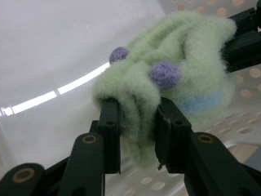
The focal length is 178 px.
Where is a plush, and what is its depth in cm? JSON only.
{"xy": [177, 45], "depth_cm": 9.4}
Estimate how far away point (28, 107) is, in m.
0.134
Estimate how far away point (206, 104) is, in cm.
9.4
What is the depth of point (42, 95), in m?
0.140
